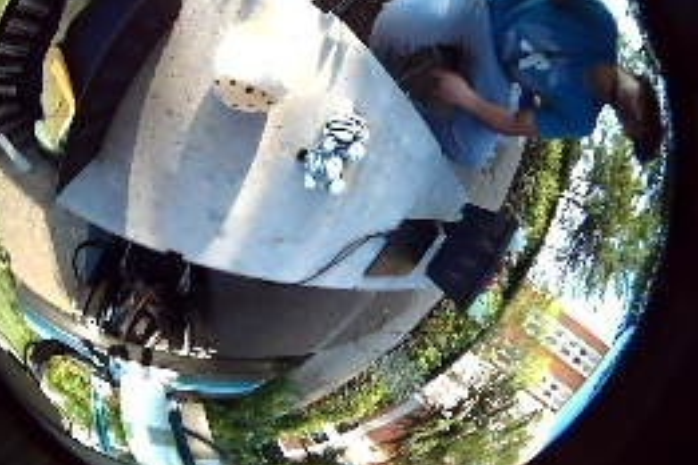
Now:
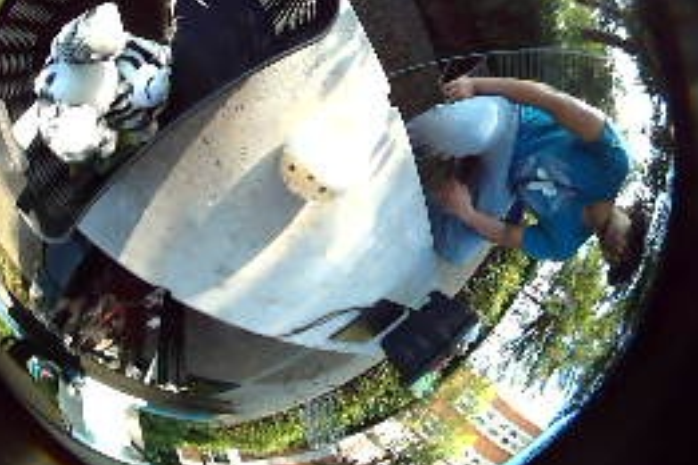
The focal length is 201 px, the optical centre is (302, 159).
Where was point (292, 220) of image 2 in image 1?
[259, 145]
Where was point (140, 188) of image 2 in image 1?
[121, 159]
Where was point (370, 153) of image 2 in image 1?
[317, 62]
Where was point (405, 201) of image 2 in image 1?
[383, 104]
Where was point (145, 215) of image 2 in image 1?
[131, 181]
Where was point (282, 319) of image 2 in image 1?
[301, 260]
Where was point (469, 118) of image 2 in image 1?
[417, 0]
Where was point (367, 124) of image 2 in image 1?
[303, 34]
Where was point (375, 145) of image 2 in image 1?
[320, 52]
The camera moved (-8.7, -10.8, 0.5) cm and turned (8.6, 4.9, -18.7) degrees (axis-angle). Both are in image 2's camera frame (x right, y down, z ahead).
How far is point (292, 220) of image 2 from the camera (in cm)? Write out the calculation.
Same point in image 1: (259, 145)
Lens distortion: small
Without the rotation = (259, 145) rotated by (-8.6, -4.9, 18.7) degrees = (243, 159)
Parallax in y = 159 - 220 = -61 px
Pixels from centre = 159 - 159 = 0 px
Depth = (focal length * move down - pixels from centre * move ahead) / parallax = (201 * (-10.8) - 0 * 0.5) / (-61) = (-2170.8 - 0) / (-61) = -2170.8 / (-61) = 35.6 cm
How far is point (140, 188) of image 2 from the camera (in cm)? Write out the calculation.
Same point in image 1: (121, 159)
Lens distortion: too large to triangulate
Estimated depth ~ 23.7 cm
